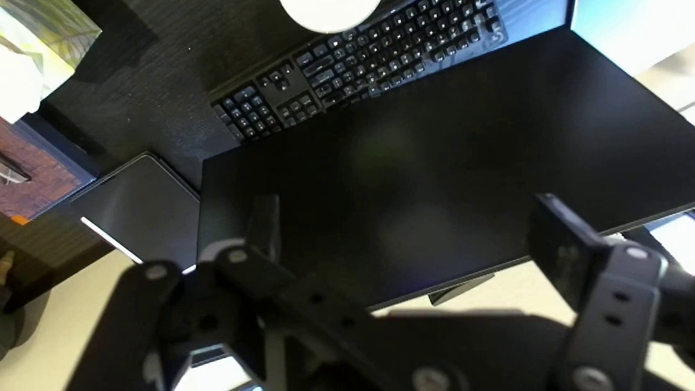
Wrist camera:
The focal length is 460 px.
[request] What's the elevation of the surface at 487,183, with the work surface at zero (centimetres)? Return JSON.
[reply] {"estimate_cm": 30.8}
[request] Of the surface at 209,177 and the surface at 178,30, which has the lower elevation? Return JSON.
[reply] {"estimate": "surface at 178,30"}
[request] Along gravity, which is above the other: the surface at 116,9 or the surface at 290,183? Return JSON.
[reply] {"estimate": "surface at 290,183"}
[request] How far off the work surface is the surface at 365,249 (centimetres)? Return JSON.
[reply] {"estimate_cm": 33.2}
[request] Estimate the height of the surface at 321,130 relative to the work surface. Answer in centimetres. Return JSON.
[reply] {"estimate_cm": 12.0}
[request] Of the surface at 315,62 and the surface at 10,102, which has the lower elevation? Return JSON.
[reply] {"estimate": "surface at 315,62"}
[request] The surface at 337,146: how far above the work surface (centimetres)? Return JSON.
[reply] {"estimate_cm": 16.3}
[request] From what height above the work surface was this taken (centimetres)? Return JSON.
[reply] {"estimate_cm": 63.9}
